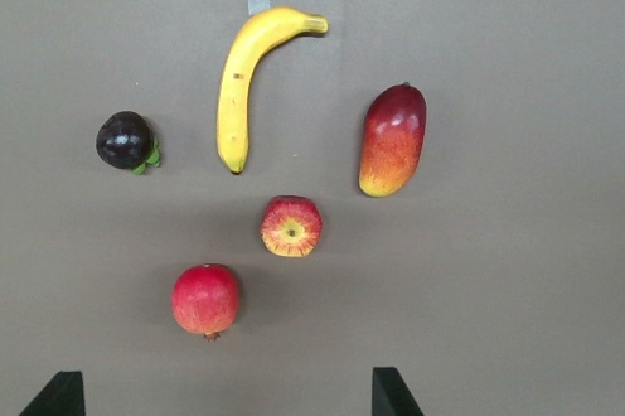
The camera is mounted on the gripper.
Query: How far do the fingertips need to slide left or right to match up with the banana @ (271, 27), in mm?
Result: right 19 mm
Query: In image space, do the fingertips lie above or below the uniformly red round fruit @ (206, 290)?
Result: below
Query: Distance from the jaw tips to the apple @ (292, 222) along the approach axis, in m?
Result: about 0.352 m
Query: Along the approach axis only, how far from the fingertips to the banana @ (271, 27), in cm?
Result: about 35.6 cm
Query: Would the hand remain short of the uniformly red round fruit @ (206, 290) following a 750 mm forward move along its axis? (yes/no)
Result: no
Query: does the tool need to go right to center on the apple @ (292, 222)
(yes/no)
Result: yes
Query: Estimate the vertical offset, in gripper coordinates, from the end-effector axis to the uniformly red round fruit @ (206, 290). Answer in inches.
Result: down 2.8 in
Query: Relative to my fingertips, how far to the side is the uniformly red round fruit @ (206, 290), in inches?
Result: left 2.0 in
